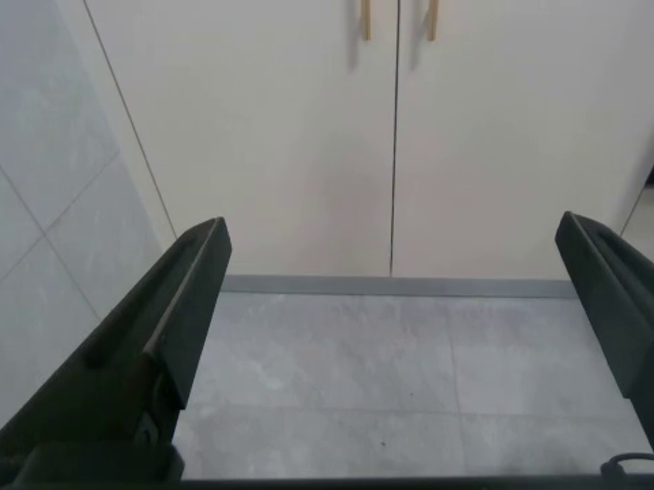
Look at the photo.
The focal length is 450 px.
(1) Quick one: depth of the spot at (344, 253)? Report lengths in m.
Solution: approx. 0.856 metres
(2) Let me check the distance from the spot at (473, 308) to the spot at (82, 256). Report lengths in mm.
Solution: approx. 738 millimetres
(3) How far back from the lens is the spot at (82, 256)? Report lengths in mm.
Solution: approx. 636 millimetres
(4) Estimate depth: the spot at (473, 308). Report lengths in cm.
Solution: approx. 94.9 centimetres
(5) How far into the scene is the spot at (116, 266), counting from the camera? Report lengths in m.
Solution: approx. 0.719 metres
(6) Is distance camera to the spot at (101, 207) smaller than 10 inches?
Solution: nope
